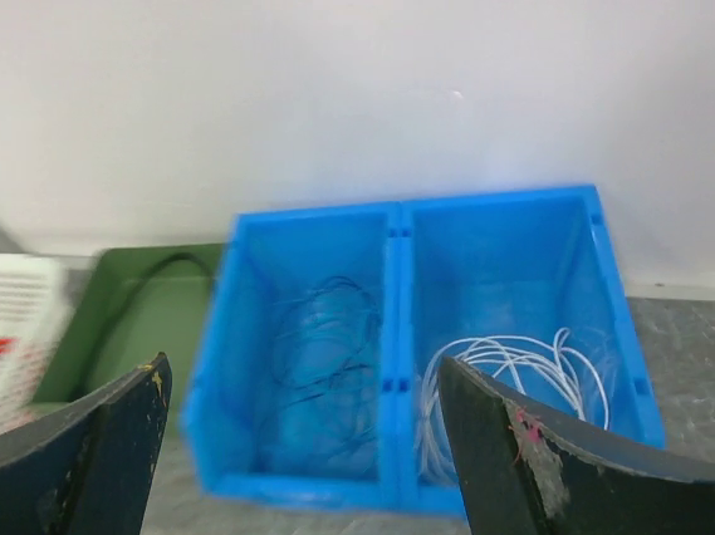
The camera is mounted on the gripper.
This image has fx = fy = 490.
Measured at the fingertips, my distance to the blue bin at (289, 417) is 31.4 centimeters.
